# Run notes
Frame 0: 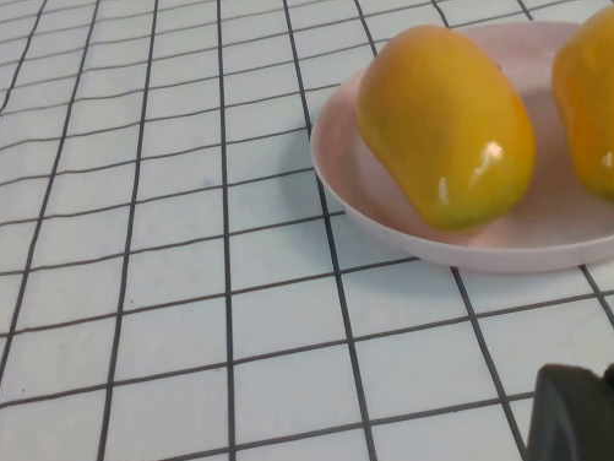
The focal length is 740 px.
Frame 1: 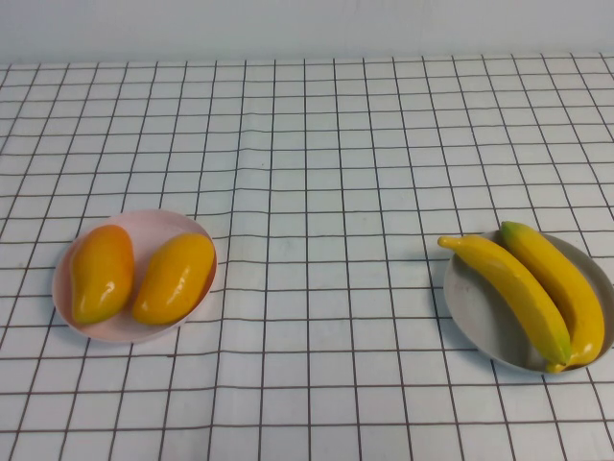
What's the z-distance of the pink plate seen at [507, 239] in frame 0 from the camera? That's 0.307 m.
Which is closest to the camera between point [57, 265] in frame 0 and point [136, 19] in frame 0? Closer: point [57, 265] in frame 0
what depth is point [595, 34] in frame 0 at 0.320 m.
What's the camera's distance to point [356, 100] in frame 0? The camera is 0.353 m from point [356, 100] in frame 0.
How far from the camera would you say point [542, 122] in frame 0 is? The depth is 0.365 m.
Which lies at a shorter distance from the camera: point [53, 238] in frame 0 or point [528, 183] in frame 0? Point [528, 183] in frame 0 is in front.
